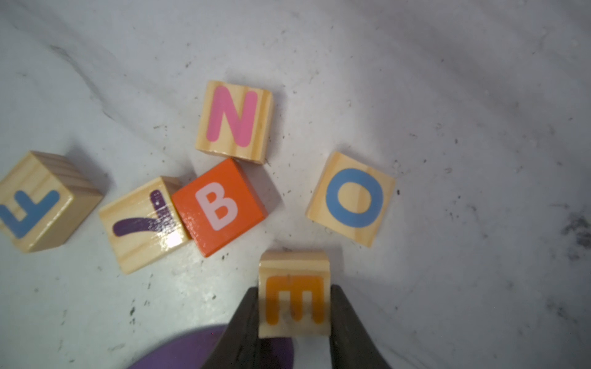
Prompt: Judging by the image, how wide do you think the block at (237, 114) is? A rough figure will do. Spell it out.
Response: Three centimetres.

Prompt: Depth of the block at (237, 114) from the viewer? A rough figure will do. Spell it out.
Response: Nine centimetres.

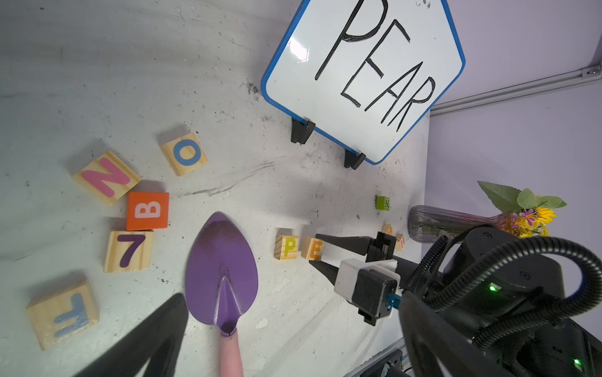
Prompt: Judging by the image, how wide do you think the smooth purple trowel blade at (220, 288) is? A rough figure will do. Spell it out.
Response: Eight centimetres.

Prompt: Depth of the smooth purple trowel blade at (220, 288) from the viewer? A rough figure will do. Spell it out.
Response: Twenty-one centimetres.

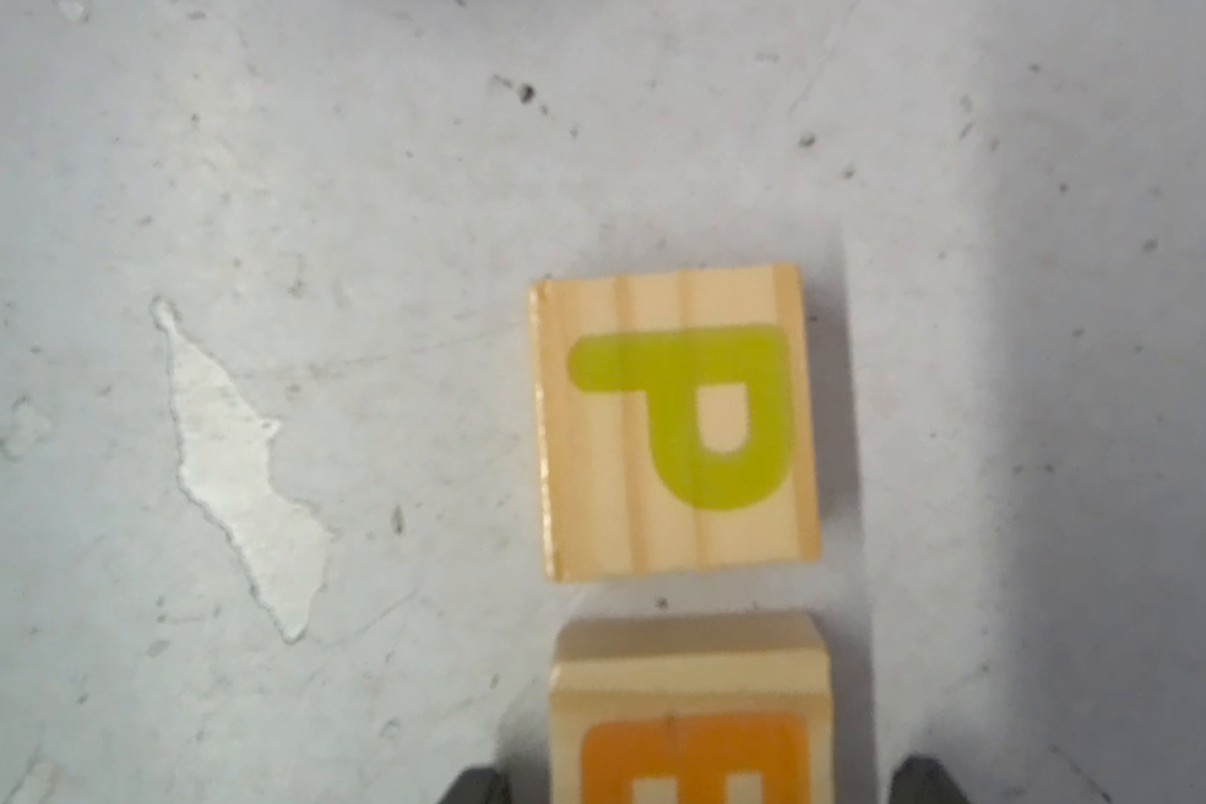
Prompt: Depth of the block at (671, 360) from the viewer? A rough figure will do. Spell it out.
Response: Nine centimetres.

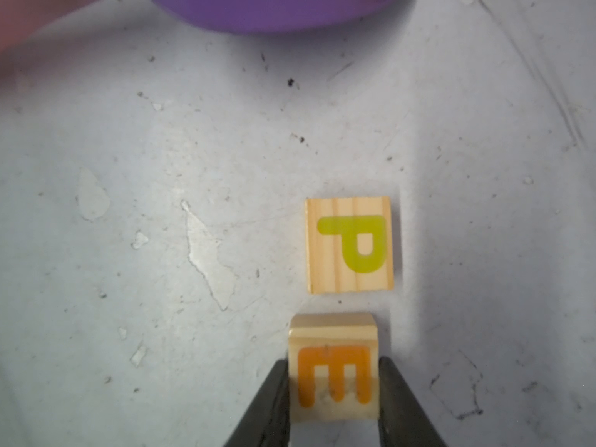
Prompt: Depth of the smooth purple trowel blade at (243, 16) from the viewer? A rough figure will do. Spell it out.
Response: Seven centimetres.

